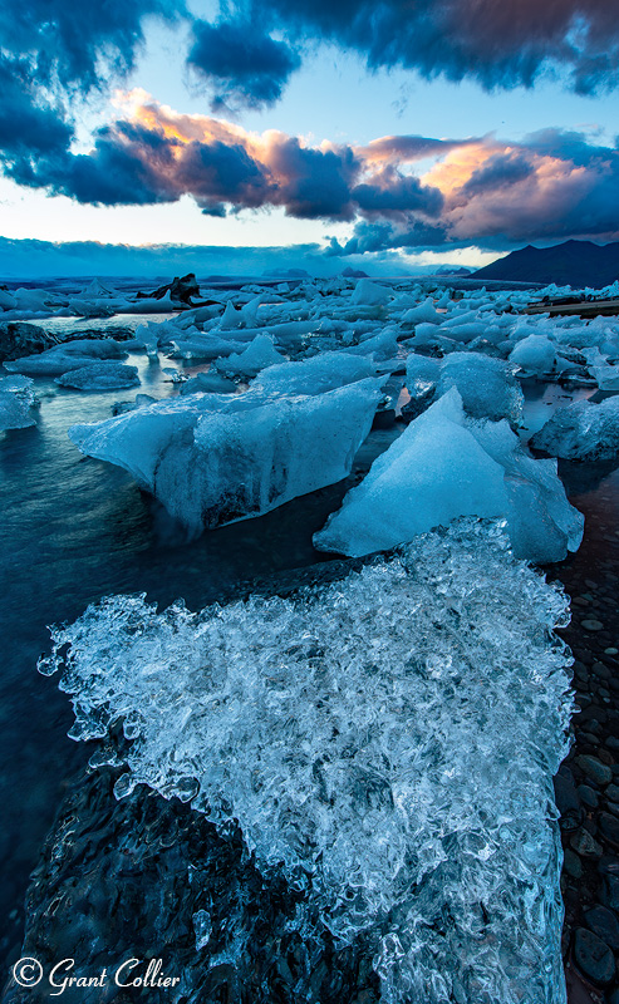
how far the white ice crust located at (455, 488) from the large clear ice chunk located at (237, 447)
Answer in centimetres. 87
Need the farther of the white ice crust located at (455, 488) and the large clear ice chunk located at (237, 447) from the camera. large clear ice chunk
